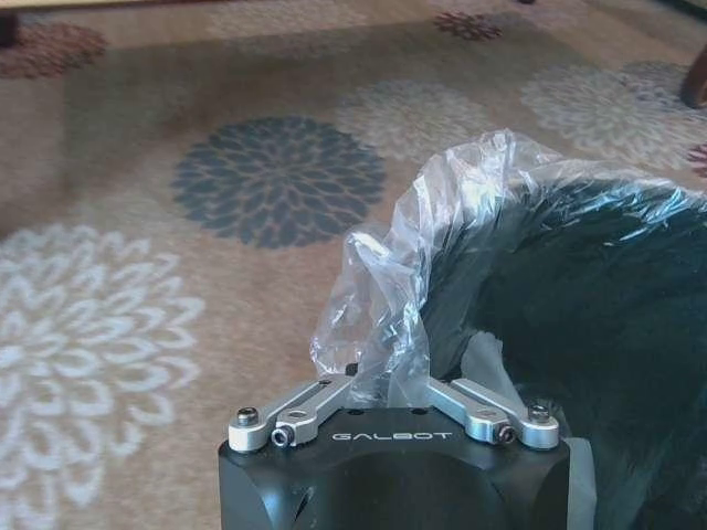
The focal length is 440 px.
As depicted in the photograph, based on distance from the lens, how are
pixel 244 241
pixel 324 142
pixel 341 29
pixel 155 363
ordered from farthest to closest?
pixel 341 29 > pixel 324 142 > pixel 244 241 > pixel 155 363

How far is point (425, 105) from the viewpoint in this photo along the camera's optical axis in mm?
970

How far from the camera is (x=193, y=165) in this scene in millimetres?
782

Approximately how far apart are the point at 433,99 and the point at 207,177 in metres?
0.543

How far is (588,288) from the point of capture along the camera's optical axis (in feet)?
0.755

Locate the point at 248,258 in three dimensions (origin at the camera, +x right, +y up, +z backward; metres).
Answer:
(-0.159, 0.018, -0.649)

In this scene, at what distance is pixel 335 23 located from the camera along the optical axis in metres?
1.231

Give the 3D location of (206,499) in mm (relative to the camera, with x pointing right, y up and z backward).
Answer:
(-152, -233, -440)

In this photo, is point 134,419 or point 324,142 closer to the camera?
point 134,419

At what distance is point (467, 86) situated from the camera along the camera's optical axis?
3.416 ft

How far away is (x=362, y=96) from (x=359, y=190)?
1.072 ft

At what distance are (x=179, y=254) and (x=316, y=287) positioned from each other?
0.694ft

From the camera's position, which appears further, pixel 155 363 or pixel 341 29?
pixel 341 29

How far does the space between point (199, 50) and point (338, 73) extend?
35.3cm

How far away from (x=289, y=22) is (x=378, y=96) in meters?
0.449

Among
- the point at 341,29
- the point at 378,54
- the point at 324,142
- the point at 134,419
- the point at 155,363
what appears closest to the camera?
the point at 134,419

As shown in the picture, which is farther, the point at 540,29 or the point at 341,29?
the point at 540,29

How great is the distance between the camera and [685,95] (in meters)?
1.053

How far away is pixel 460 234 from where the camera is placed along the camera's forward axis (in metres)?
0.180

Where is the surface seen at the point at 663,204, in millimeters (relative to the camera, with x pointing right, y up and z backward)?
(146, 31, -205)

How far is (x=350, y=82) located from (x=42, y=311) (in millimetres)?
777

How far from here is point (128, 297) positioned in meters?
0.591

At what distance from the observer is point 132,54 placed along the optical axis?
103.1 cm
